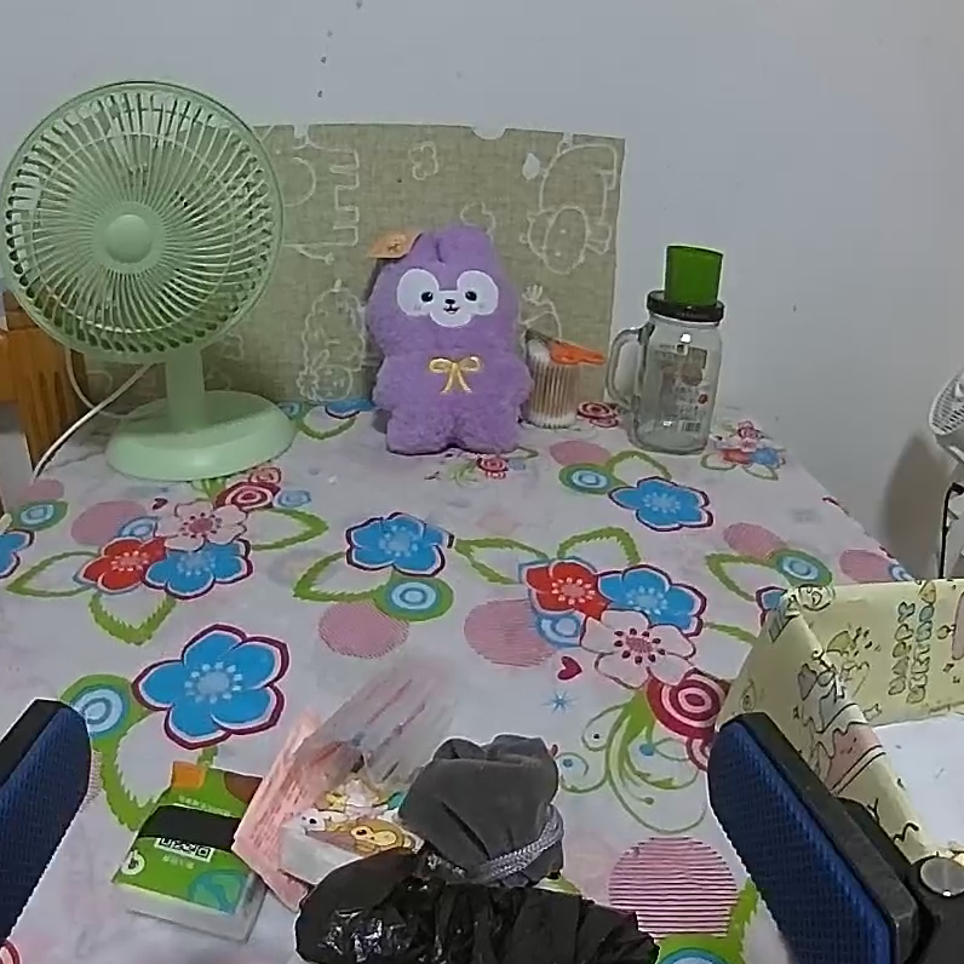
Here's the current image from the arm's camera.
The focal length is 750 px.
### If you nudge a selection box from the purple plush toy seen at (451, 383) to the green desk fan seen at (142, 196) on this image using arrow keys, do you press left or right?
Left

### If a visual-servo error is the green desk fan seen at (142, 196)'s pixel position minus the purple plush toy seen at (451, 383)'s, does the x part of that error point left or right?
Left

